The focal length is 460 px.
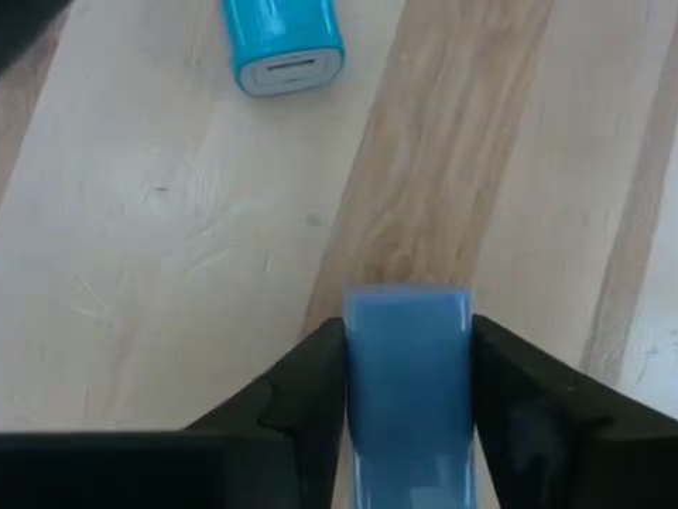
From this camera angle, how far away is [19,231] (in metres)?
0.128

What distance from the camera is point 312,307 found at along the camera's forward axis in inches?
5.33

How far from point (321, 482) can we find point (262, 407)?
2.0cm

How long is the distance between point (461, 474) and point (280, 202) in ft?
0.279

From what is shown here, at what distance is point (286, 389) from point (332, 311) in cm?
6.7

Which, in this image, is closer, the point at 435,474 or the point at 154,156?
the point at 435,474

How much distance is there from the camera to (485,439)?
0.088 m

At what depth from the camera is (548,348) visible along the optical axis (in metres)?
0.142

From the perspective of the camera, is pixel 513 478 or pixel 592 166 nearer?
pixel 513 478

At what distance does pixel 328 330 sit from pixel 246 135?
0.221 feet

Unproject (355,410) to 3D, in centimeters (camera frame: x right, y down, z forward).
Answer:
(0.4, 3.2, 9.5)

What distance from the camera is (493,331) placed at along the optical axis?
0.094 meters

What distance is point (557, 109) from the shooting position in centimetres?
14.4

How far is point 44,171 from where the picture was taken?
0.129m

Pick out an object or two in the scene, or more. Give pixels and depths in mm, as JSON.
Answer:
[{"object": "light-blue charger block", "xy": [406, 371], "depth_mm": 93}, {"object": "teal plug adapter", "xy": [283, 41], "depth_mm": 107}]

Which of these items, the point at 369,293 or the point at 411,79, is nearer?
the point at 369,293

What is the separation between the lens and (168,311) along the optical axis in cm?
13.2

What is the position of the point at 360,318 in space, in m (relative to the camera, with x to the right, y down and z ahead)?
(0.005, 0.013, 0.095)
